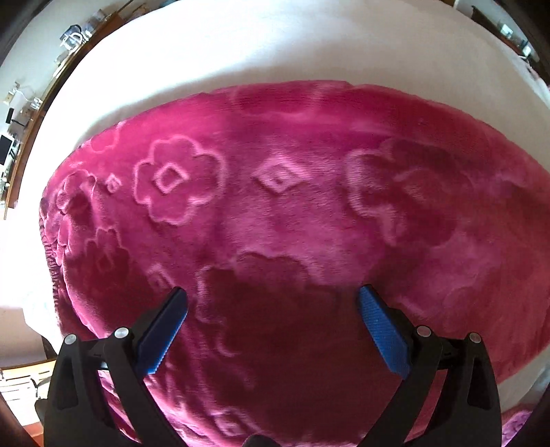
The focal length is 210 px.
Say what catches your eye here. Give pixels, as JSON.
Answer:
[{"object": "pink fleece pants", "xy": [292, 224]}, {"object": "white bedsheet", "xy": [240, 51]}]

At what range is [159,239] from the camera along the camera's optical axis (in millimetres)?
139

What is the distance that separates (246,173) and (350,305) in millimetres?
100

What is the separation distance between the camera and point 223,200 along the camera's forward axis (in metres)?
0.127

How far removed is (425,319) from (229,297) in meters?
0.122

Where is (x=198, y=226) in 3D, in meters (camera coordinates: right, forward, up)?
(-0.048, 0.131, 0.001)

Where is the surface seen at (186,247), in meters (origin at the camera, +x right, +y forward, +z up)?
(-0.058, 0.134, -0.013)

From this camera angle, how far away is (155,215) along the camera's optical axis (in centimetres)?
14.1

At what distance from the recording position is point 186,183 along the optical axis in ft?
0.441

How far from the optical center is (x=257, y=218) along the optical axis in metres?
0.122

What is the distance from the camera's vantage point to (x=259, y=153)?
0.122 m

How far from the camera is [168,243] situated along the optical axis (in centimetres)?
13.7

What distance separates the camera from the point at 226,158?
0.127 m

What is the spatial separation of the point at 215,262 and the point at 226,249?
0.011 meters

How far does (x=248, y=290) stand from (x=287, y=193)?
0.204 feet
